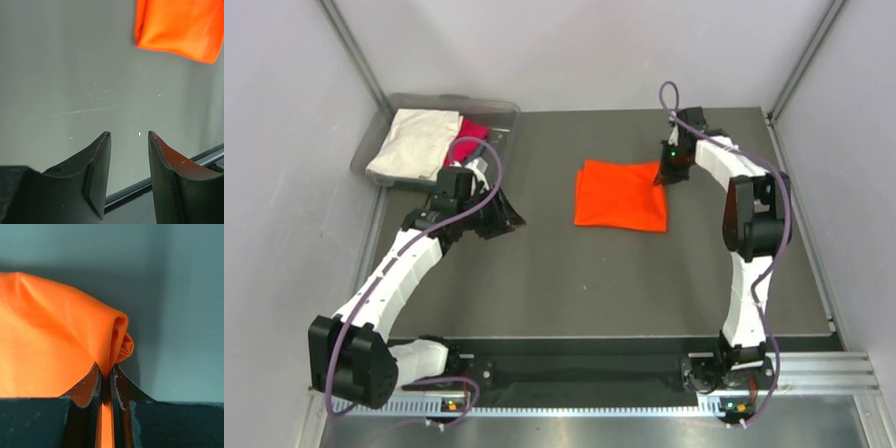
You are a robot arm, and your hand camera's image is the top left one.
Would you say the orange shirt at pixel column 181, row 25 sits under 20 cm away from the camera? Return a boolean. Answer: False
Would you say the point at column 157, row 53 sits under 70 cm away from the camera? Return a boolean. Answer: True
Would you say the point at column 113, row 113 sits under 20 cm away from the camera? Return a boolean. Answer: False
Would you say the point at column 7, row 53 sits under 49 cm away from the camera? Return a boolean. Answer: True
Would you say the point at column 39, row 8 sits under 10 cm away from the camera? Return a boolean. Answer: False
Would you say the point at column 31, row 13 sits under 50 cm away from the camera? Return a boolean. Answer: True
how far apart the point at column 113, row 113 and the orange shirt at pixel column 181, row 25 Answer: 20.6 cm.
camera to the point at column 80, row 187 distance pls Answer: 6.0 cm.
